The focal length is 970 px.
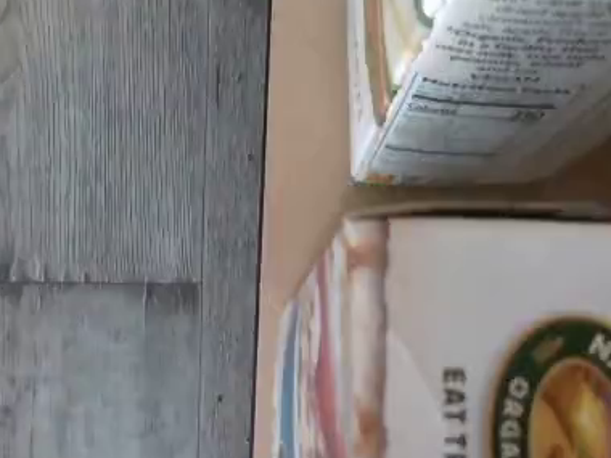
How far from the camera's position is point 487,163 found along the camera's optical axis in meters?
0.284

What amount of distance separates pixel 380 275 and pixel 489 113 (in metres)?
0.121

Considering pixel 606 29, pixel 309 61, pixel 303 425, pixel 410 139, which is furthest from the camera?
pixel 309 61

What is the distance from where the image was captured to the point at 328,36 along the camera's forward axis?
13.04 inches

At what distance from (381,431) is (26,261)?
0.312 meters

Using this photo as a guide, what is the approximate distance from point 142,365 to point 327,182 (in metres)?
0.123

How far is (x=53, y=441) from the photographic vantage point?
38.7 centimetres

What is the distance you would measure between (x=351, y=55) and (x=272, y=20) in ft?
0.139

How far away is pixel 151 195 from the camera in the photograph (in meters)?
0.404

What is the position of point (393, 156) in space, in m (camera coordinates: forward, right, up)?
(0.279, 0.025, 0.021)

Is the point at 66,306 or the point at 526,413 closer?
the point at 526,413

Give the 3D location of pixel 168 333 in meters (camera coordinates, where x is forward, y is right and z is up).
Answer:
(0.394, -0.056, -0.043)

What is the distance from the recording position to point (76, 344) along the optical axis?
1.291ft

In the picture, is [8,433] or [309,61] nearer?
[309,61]

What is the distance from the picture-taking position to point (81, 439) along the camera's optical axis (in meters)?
0.387

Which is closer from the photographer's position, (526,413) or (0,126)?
(526,413)

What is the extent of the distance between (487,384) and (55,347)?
30.8cm

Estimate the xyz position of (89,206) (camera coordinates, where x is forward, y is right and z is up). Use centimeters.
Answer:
(40.3, -8.9, 0.9)

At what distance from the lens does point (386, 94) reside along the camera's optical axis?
226mm

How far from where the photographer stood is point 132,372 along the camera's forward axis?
0.392m

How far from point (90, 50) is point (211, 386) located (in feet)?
0.493

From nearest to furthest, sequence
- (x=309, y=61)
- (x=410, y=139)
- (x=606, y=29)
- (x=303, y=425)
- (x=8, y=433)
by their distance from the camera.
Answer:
(x=606, y=29) < (x=303, y=425) < (x=410, y=139) < (x=309, y=61) < (x=8, y=433)

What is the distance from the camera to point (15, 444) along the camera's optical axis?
1.269 ft
